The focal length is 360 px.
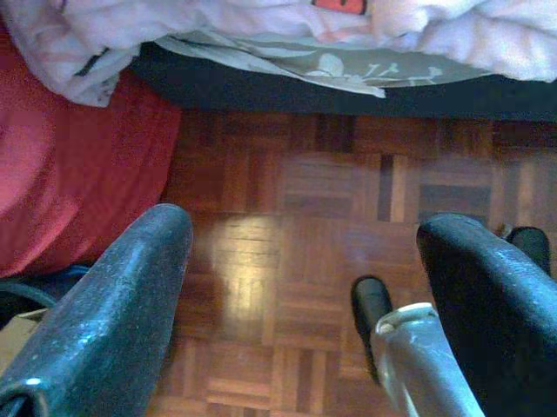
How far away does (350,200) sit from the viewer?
0.672 meters

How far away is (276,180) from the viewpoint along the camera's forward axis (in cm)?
69.5

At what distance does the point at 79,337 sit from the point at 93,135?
1.494ft

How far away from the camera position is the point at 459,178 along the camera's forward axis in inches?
25.51

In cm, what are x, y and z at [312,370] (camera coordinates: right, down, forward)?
(6.5, 31.8, 67.5)

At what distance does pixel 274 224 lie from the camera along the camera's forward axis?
694mm

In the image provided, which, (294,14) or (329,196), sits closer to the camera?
(294,14)

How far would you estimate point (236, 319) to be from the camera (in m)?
0.699

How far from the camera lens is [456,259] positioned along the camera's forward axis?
0.083m

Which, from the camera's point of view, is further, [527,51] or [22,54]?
[22,54]

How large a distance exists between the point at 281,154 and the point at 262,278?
0.828 feet

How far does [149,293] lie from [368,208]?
63.0 cm

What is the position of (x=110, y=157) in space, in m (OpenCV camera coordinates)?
(-0.239, -0.073, 0.488)

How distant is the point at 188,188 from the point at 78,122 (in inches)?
12.47

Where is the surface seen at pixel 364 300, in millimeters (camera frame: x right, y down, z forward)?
(157, 168, 634)

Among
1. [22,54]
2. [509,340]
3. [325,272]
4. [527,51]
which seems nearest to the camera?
[509,340]

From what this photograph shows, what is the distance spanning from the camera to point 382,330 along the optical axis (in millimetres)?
334

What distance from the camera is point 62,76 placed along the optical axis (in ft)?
1.023

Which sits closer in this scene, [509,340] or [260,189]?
[509,340]

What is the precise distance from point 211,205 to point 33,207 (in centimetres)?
35.2

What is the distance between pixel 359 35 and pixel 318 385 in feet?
2.072

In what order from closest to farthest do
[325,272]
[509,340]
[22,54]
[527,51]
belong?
[509,340] → [527,51] → [22,54] → [325,272]

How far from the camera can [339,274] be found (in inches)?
26.42
